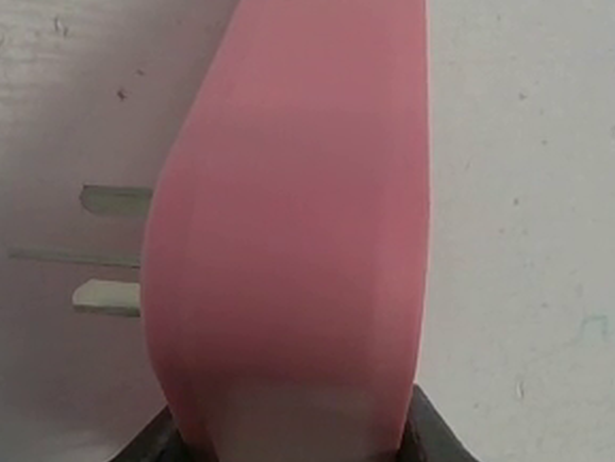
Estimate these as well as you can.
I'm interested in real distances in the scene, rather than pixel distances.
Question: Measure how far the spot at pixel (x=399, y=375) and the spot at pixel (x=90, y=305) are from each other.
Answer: Straight-line distance, the spot at pixel (x=399, y=375) to the spot at pixel (x=90, y=305): 9.7cm.

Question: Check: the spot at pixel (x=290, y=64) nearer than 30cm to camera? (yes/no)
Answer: Yes.

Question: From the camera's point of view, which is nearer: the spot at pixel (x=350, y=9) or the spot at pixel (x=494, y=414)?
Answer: Depth-wise, of the spot at pixel (x=350, y=9) and the spot at pixel (x=494, y=414), the nearer is the spot at pixel (x=350, y=9).

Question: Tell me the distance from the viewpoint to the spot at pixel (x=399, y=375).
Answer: The picture puts the spot at pixel (x=399, y=375) at a depth of 9.0cm.

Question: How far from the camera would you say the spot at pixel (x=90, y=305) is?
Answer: From the lens, the spot at pixel (x=90, y=305) is about 17.0cm away.

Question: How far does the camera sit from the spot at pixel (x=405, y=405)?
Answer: Along the camera's viewing axis, the spot at pixel (x=405, y=405) is 9.8cm out.

